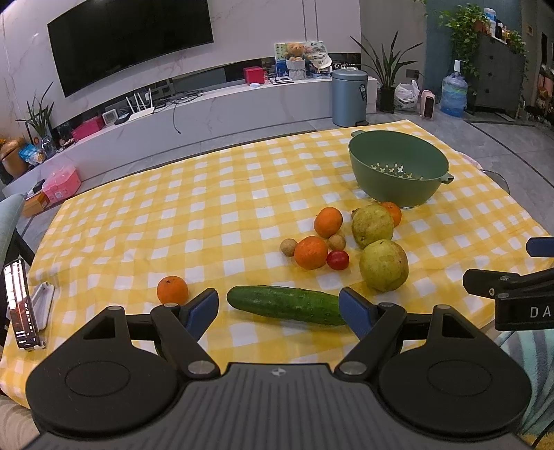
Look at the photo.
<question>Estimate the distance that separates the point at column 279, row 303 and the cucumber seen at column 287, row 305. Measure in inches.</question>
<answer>0.4 inches</answer>
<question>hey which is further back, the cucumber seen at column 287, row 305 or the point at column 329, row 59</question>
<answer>The point at column 329, row 59</answer>
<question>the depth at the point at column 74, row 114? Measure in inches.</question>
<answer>56.8 inches</answer>
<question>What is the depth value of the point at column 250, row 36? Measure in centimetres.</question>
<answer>147.3 centimetres</answer>
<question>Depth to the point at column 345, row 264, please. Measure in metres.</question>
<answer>0.339 metres</answer>
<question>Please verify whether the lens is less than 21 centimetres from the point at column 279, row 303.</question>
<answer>No</answer>
